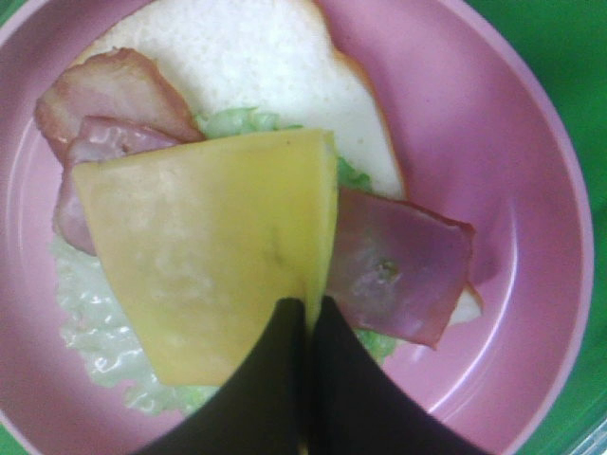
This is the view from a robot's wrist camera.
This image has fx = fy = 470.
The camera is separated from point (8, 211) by 6.5 inches.
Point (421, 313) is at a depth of 5.8 inches.
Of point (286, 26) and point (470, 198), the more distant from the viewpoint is point (470, 198).
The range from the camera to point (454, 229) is 5.5 inches.
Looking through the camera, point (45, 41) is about 5.6 inches away.
